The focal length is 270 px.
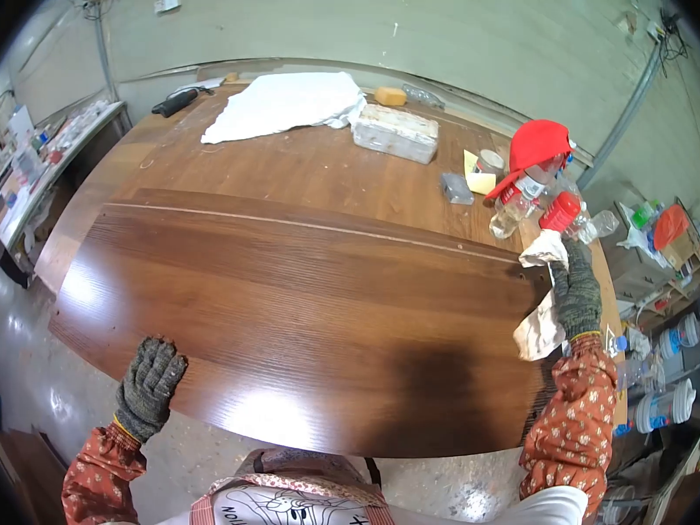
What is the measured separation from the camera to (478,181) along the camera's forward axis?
0.680 meters

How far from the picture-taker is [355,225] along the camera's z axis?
451 mm

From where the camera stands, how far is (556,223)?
597 millimetres

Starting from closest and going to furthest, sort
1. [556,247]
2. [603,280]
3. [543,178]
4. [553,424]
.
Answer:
[553,424] → [556,247] → [543,178] → [603,280]

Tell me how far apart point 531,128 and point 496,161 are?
188mm

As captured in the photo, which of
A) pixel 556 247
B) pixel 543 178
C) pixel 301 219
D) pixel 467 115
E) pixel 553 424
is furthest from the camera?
pixel 467 115

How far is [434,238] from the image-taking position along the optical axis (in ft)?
1.514

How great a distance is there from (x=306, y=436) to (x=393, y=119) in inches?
29.54

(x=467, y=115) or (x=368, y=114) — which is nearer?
(x=368, y=114)

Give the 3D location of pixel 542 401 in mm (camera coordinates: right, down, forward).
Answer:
(313, 227, 311)

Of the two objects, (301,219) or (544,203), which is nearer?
(301,219)

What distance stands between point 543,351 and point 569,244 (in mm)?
178

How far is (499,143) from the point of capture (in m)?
0.891

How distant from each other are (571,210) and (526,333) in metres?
0.458

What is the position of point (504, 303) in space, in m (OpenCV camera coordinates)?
(0.264, 0.069, 0.403)

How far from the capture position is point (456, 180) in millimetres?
678

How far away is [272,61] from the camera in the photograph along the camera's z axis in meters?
0.987

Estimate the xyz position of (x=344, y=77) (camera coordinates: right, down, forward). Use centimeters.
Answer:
(-2.8, -71.7, 86.3)

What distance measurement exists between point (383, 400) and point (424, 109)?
3.548 feet

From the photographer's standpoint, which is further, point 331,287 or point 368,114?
point 368,114

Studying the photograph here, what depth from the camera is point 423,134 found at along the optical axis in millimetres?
666

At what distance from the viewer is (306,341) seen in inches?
13.53

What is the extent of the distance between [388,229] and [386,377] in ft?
0.804
